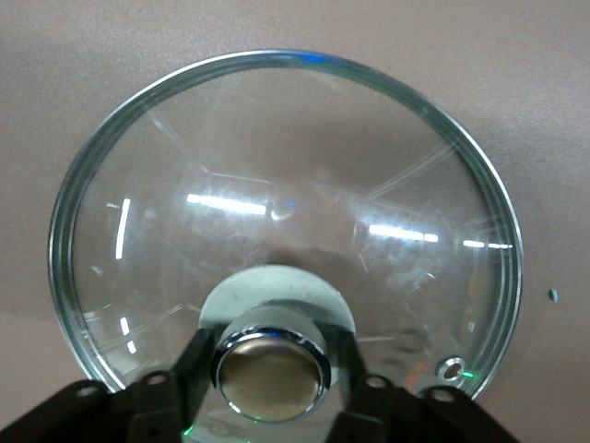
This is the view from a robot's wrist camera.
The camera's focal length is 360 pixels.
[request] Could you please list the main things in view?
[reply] Glass lid with a knob, gripper fingers, small bluish speck
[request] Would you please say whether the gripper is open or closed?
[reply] Open, around the knob
[request] Which one is farther, camera-wise: the tan knob @ (273, 374) or point (88, 407)?
[reply] The tan knob @ (273, 374).
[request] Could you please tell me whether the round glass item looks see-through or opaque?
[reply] See-through
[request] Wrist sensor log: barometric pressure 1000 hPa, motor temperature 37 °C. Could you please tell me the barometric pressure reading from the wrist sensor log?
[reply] The barometric pressure reading is 1000 hPa.
